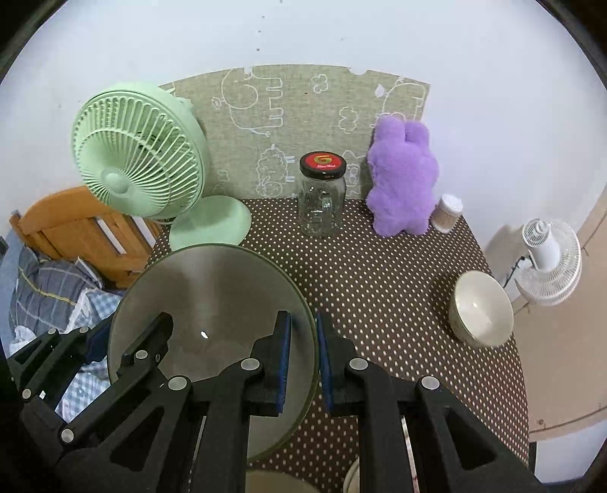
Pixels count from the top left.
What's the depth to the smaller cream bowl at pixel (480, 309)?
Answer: About 29.5 cm
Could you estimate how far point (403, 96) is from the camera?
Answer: About 31.1 cm
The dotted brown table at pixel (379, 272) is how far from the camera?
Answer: About 37.5 cm
